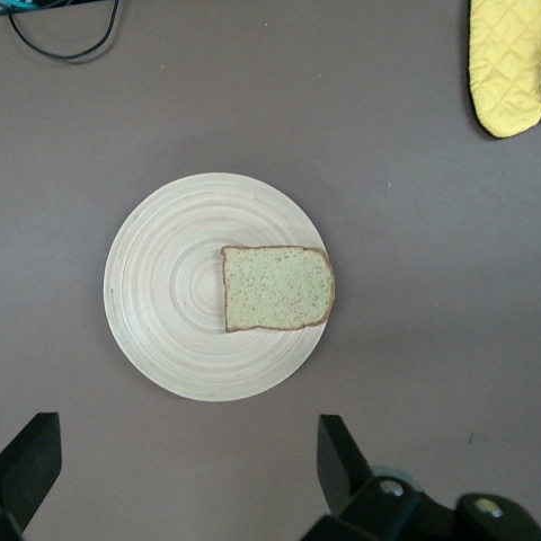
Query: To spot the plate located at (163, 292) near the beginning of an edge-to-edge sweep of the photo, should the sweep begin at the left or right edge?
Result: left
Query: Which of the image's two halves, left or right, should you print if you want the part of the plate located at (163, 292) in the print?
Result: left
